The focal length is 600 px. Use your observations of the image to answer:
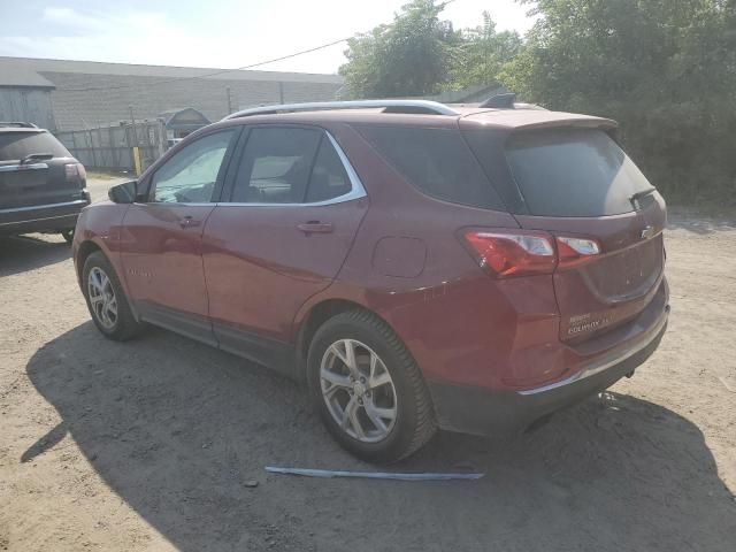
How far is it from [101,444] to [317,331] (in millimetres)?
1406

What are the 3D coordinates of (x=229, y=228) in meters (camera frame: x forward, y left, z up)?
(3.56, 0.82, 0.28)

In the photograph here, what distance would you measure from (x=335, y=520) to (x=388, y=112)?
6.63 ft

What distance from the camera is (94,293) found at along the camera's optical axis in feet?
16.4

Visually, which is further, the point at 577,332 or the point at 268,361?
the point at 268,361

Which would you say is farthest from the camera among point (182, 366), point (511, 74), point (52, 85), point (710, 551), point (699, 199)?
point (52, 85)

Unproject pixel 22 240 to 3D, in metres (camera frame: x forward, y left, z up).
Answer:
(9.80, 5.62, 0.57)

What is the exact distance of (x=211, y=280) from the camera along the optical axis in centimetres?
373

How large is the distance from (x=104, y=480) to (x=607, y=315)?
2.55 metres

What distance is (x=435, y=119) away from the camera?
2.82 meters

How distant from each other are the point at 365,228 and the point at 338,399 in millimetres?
956

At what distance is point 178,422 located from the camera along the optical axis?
11.7 ft

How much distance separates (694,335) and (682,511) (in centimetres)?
231

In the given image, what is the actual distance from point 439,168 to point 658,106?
32.3 ft

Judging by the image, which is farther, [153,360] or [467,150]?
[153,360]

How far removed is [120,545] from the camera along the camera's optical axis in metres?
2.55

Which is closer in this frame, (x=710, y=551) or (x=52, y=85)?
(x=710, y=551)

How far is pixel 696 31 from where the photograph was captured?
1074 centimetres

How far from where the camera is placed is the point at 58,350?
4793 mm

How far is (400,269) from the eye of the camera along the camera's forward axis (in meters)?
2.69

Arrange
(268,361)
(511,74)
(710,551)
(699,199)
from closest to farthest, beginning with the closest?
(710,551) → (268,361) → (699,199) → (511,74)

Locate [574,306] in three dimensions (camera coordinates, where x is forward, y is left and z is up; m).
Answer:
(2.51, -0.86, -0.13)

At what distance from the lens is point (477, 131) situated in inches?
106
